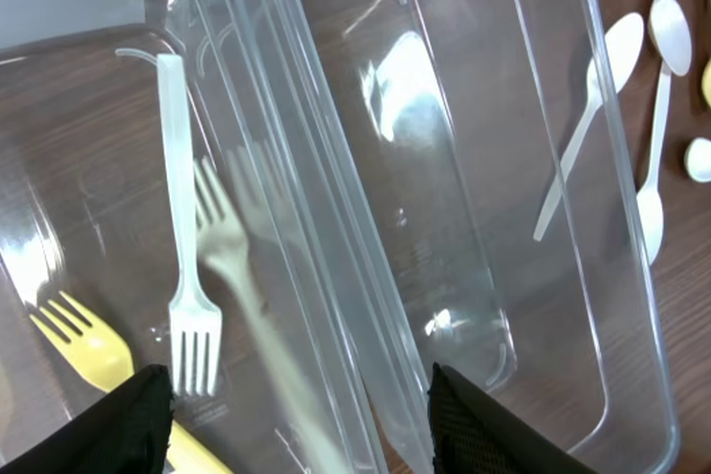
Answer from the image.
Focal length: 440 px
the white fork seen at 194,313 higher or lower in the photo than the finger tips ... Higher.
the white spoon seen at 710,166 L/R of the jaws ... Right.
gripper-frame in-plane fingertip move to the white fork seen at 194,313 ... Left: 58 mm, down: 72 mm.
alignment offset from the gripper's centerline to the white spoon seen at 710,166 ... Right: 326 mm, down: 35 mm.
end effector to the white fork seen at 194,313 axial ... 123 mm.
